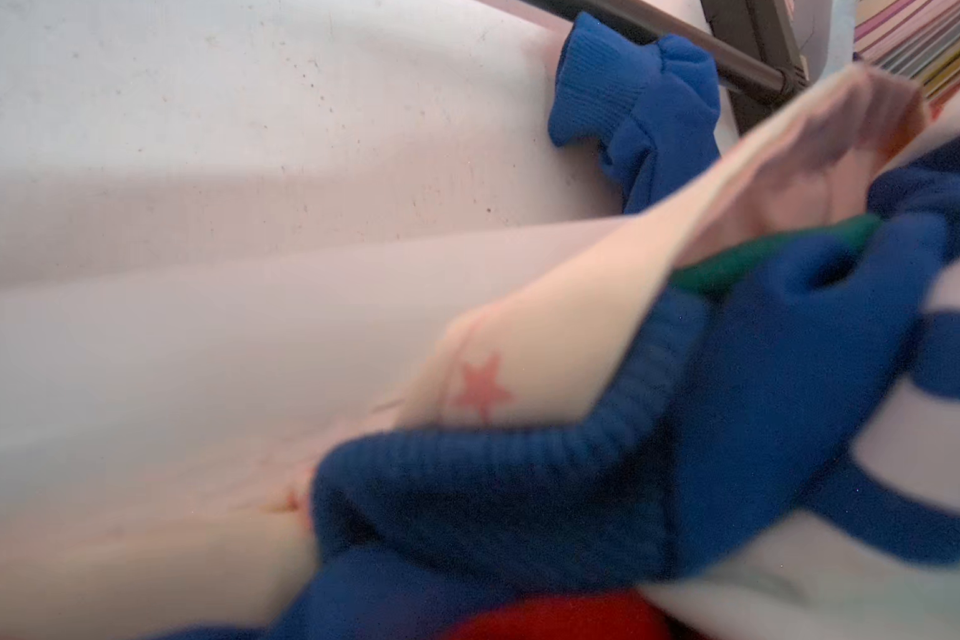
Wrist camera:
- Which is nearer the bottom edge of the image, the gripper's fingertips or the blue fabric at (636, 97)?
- the gripper's fingertips
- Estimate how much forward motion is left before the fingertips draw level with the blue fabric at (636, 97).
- 15.2 cm
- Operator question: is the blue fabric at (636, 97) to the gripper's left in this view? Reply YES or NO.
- NO
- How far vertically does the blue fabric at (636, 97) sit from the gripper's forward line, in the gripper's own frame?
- 9.9 cm up
